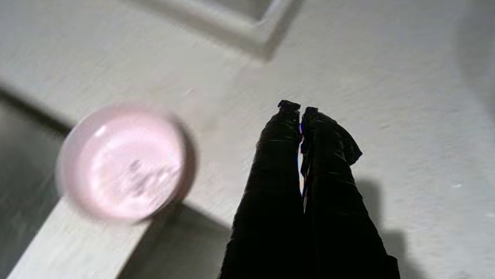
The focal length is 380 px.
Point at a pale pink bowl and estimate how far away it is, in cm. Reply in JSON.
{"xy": [122, 152], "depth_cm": 37.8}
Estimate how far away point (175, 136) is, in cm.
37.8
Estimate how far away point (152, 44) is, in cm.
42.2
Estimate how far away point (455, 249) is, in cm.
33.4
